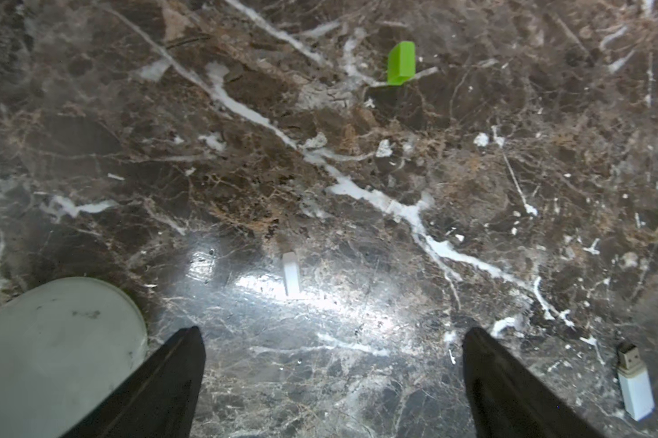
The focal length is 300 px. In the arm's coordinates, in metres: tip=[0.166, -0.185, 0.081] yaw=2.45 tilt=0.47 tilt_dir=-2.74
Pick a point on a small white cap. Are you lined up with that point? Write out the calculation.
Small white cap: at (290, 274)
Where the gripper would land: (300, 265)
Offset right in the image ~ -0.006 m
Offset up in the image ~ -0.004 m
Image right, in the arm's axes = (cos(yaw), sin(yaw)) = (cos(2.45), sin(2.45)) = (-0.770, 0.638)
Image up, in the arm's axes = (-sin(yaw), cos(yaw)) = (-0.638, -0.770)
Move = offset right * image right + offset up * image up = -0.006 * (-0.770, 0.638) + (-0.004) * (-0.638, -0.770) = (0.007, -0.001) m
Goal = tip + move = (0.166, -0.185) + (0.007, -0.001) = (0.173, -0.186) m
Length of the move = sqrt(0.007**2 + (-0.001)**2) = 0.007 m
Lined up (within 0.02 m)? 0.007 < 0.02, so yes
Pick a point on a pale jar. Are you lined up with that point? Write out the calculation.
Pale jar: at (25, 360)
Where the gripper would land: (300, 265)
Offset right in the image ~ -0.099 m
Offset up in the image ~ -0.007 m
Image right, in the arm's axes = (cos(yaw), sin(yaw)) = (cos(2.45), sin(2.45)) = (-0.770, 0.638)
Image up, in the arm's axes = (-sin(yaw), cos(yaw)) = (-0.638, -0.770)
Move = offset right * image right + offset up * image up = -0.099 * (-0.770, 0.638) + (-0.007) * (-0.638, -0.770) = (0.081, -0.058) m
Goal = tip + move = (0.166, -0.185) + (0.081, -0.058) = (0.247, -0.243) m
Length of the move = sqrt(0.081**2 + (-0.058)**2) = 0.100 m
Lined up (within 0.02 m)? 0.100 >= 0.02, so no
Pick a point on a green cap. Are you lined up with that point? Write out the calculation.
Green cap: at (401, 63)
Where the gripper would land: (300, 265)
Offset right in the image ~ 0.050 m
Offset up in the image ~ 0.101 m
Image right, in the arm's axes = (cos(yaw), sin(yaw)) = (cos(2.45), sin(2.45)) = (-0.770, 0.638)
Image up, in the arm's axes = (-sin(yaw), cos(yaw)) = (-0.638, -0.770)
Move = offset right * image right + offset up * image up = 0.050 * (-0.770, 0.638) + 0.101 * (-0.638, -0.770) = (-0.103, -0.046) m
Goal = tip + move = (0.166, -0.185) + (-0.103, -0.046) = (0.063, -0.231) m
Length of the move = sqrt((-0.103)**2 + (-0.046)**2) = 0.113 m
Lined up (within 0.02 m)? 0.113 >= 0.02, so no
